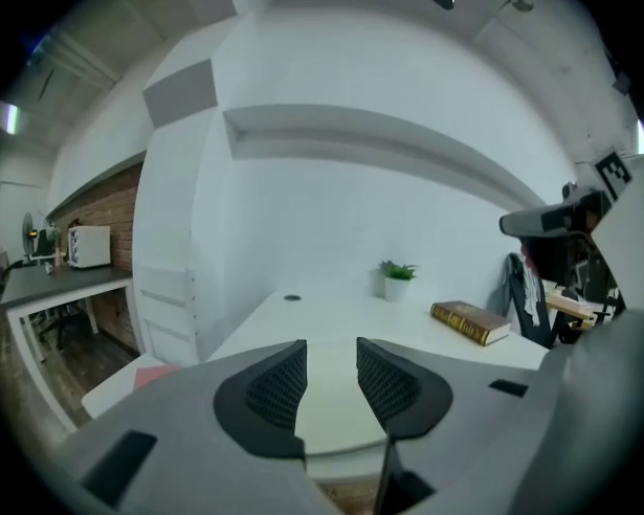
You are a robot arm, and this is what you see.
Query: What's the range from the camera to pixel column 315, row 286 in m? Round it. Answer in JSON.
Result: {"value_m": 0.66}
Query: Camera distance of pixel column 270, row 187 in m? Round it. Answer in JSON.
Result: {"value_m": 0.63}
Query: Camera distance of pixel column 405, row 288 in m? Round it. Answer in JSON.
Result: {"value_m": 0.58}
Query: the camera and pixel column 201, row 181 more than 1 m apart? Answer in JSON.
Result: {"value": false}
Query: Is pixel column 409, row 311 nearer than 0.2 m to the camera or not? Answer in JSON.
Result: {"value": false}
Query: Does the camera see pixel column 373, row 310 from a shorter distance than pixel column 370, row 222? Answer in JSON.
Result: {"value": true}
